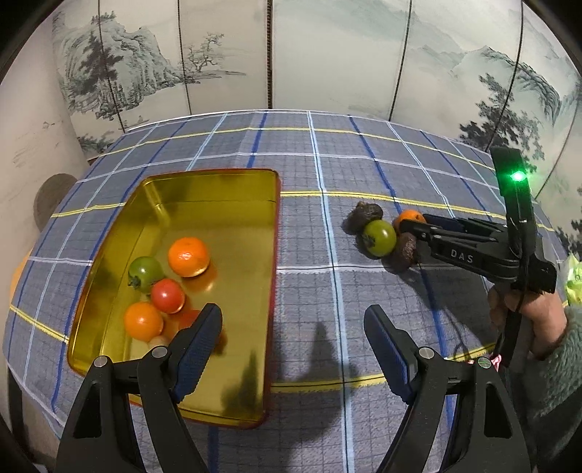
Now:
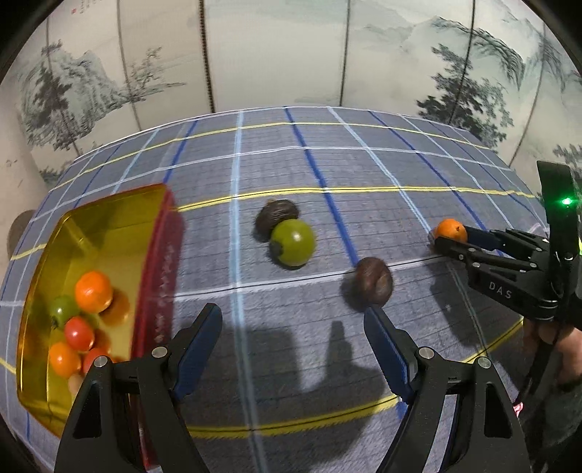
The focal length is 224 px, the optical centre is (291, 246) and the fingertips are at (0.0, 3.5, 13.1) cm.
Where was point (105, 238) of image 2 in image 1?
[179, 209]
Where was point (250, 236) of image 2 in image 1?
[341, 228]
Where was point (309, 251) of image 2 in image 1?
[392, 247]
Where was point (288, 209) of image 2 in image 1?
[377, 212]
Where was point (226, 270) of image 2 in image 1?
[324, 252]
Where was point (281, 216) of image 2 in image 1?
[372, 216]
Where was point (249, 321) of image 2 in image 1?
[346, 294]
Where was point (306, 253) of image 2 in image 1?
[390, 248]
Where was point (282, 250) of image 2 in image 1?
[374, 243]
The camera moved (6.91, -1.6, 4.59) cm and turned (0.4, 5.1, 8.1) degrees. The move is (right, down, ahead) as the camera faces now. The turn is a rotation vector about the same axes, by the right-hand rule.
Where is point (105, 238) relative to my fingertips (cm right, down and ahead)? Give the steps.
In image 1: (179, 209)
Lens distortion: too large to triangulate
Depth ≈ 20.2 cm
Right of the camera ≈ -22.6 cm
Down from the camera ≈ -1.0 cm
From the fingertips = (right, down, depth) - fingertips = (-22.6, -1.0, 20.2) - (0.0, 3.5, 13.1) = (-22.6, -4.5, 7.1) cm
If I closed now, would that point be between the fingertips? no
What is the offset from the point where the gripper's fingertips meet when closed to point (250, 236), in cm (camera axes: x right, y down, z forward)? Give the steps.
In image 1: (341, 228)
Lens distortion: small
Without the rotation = (341, 228) rotated by (-0.4, -5.1, -8.1) degrees = (318, 224)
Disparity in x = 318 - 250 = 68 px
Pixels from centre = 318 - 291 = 27 px
Depth = (focal length × move right - pixels from centre × move ahead) / disparity = (224 × 6.91 - 27 × 4.59) / 68 = (1547.84 - 123.93) / 68 = 1423.91 / 68 = 20.9 cm
Right of the camera = (x - centre x) × depth / focal length = (250 - 291) × 20.9 / 224 = -3.8 cm
Down from the camera = (y - centre y) × depth / focal length = (236 - 246) × 20.9 / 224 = -0.9 cm
From the fingertips = (right, down, depth) - fingertips = (-3.8, -0.9, 20.9) - (0.0, 3.5, 13.1) = (-3.8, -4.4, 7.8) cm
If I closed now, would that point be between the fingertips? no
